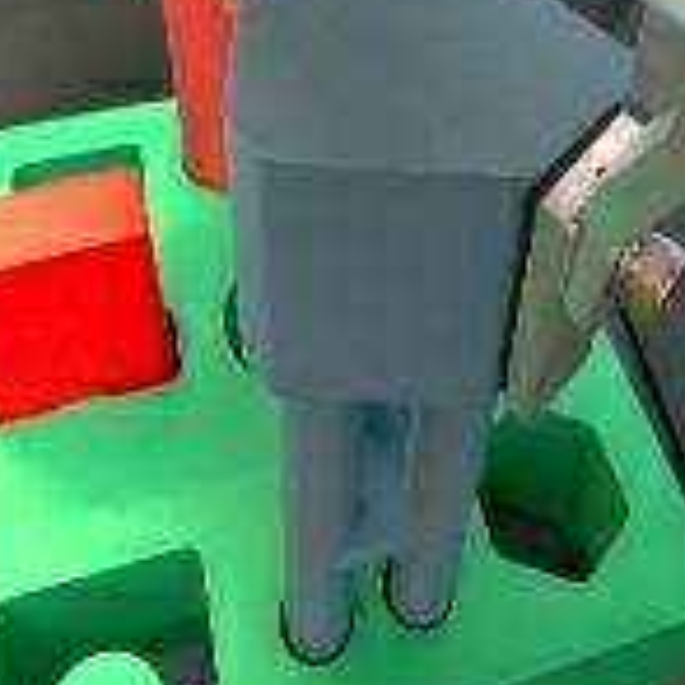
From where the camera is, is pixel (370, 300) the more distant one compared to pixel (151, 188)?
No

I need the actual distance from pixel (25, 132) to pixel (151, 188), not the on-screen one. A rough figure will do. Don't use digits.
Seven centimetres

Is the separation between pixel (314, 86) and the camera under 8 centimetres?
No

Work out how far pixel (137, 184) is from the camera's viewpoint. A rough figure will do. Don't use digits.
Twenty-three centimetres

